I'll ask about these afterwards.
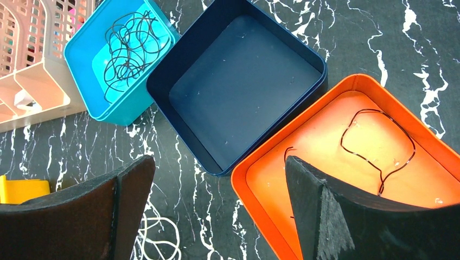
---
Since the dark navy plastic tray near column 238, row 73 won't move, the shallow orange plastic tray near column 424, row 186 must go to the left in the image to meet it.
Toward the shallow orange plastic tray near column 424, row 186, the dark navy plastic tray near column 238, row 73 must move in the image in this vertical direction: down.
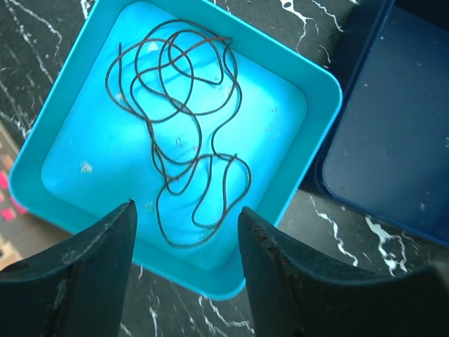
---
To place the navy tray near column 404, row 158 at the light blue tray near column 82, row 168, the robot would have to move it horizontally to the left in the image.
